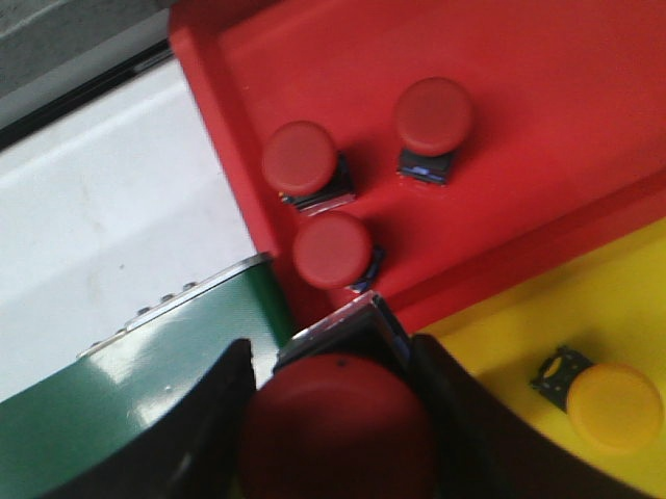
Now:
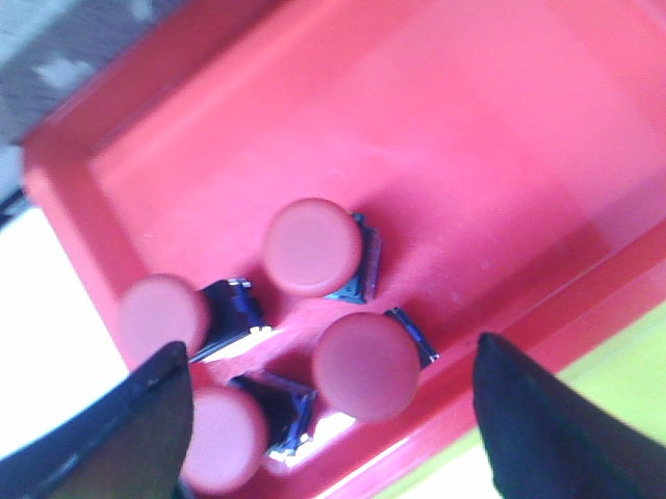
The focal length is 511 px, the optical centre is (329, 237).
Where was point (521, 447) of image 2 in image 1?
on the gripper
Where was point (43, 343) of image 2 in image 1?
[157, 182]
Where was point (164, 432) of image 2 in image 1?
on the gripper
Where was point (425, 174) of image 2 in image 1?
[509, 91]
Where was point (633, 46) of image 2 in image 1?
out of view
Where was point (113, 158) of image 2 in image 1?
[240, 35]
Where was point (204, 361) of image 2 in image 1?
[299, 213]
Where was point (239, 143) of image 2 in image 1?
[353, 40]
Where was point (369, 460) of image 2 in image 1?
[432, 297]
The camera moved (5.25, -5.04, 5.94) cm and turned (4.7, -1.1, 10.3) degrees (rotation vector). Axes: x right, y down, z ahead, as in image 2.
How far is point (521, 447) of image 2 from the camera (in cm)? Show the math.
Match in image 1: it moves with the camera, so can't triangulate
Estimated depth ~ 9.1 cm
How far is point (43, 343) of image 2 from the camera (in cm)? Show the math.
Match in image 1: (157, 182)
Lens distortion: small
Corrected for the turn = (157, 182) rotated by (-4.7, 1.1, -10.3) degrees = (165, 255)
Parallax in x = 165 - 43 = 122 px
Pixels from centre = 165 - 329 = -164 px
Depth = (focal length * move right - pixels from centre * move ahead) / parallax = (511 * 5.25 - (-164) * 5.94) / 122 = (2682.75 - (-974.16)) / 122 = 3656.91 / 122 = 30.0 cm
